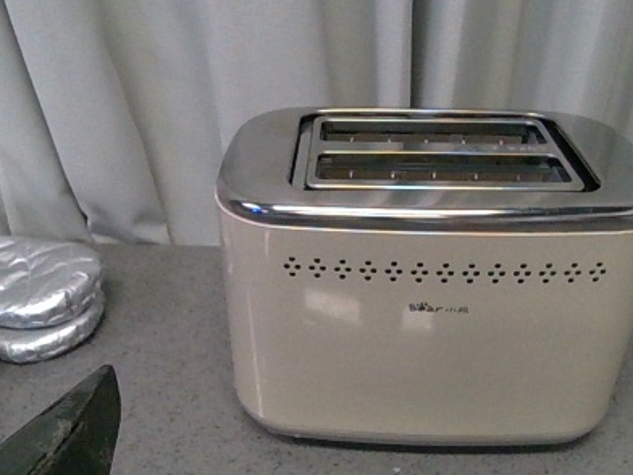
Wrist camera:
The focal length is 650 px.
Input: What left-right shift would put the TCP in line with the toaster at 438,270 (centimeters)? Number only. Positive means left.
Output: -5.4
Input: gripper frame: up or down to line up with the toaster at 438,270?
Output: down
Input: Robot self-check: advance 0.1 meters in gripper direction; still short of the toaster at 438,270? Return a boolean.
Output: True
